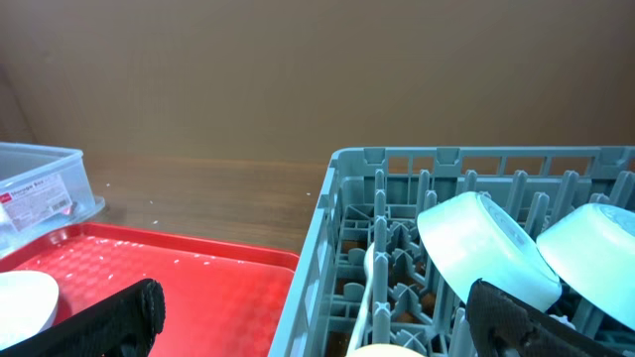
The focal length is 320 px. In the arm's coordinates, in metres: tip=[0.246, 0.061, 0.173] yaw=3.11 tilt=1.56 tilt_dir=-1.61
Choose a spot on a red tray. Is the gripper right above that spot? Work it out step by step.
Red tray: at (198, 288)
Spot straight below the gripper: below the image
Error right in the image ~ -0.142 m
Error up in the image ~ 0.200 m
Image right, in the arm's axes = (cos(yaw), sin(yaw)) = (cos(3.11), sin(3.11)) = (-1.000, 0.032)
Image up, in the arm's axes = (-sin(yaw), cos(yaw)) = (-0.032, -1.000)
Move = error right * image right + error up * image up = -0.142 * (-1.000, 0.032) + 0.200 * (-0.032, -1.000) = (0.136, -0.205) m
New position = tip + move = (0.246, 0.061) + (0.136, -0.205) = (0.382, -0.144) m
Distance to move = sqrt(0.136**2 + (-0.205)**2) = 0.246 m
Lined up (within 0.02 m)? 0.246 >= 0.02, so no
